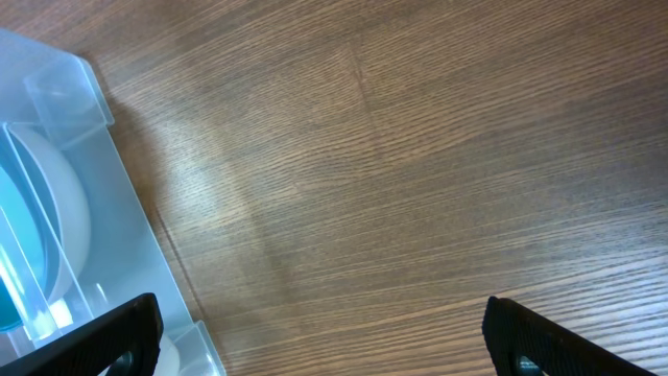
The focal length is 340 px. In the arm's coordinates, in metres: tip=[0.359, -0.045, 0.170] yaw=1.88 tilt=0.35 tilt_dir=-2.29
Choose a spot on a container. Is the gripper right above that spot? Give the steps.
Container: at (94, 264)
Where the gripper would land: (373, 201)
Offset right in the image ≈ -0.202 m
Offset up in the image ≈ -0.046 m
Image right, in the arm's axes = (cos(yaw), sin(yaw)) = (cos(1.88), sin(1.88)) = (-0.304, 0.953)
Image up, in the arm's axes = (-sin(yaw), cos(yaw)) = (-0.953, -0.304)
Move = offset right × image right + offset up × image up = -0.202 × (-0.304, 0.953) + (-0.046) × (-0.953, -0.304) = (0.105, -0.179) m
Target = tip + move = (0.359, -0.045) + (0.105, -0.179) = (0.464, -0.224) m
Distance to move = √(0.105² + (-0.179)²) = 0.208 m
Lined up (within 0.02 m)? 0.208 ≥ 0.02, so no
